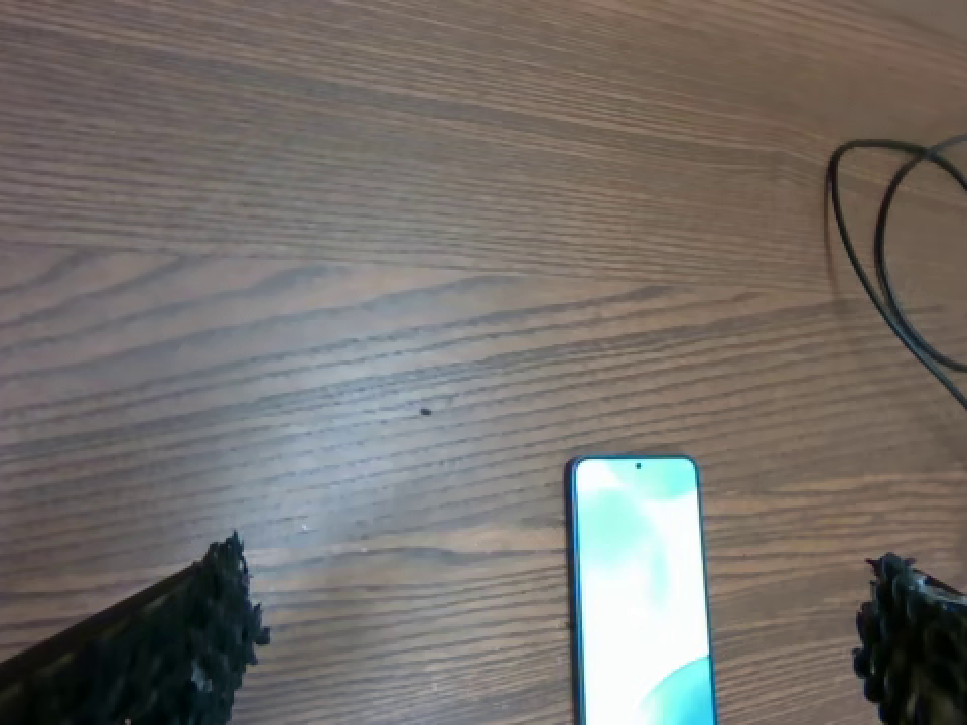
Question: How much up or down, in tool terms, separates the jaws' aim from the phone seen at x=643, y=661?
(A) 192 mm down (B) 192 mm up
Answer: A

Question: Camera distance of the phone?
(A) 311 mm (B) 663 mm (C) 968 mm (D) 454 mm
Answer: A

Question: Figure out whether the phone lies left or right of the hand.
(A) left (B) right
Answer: B

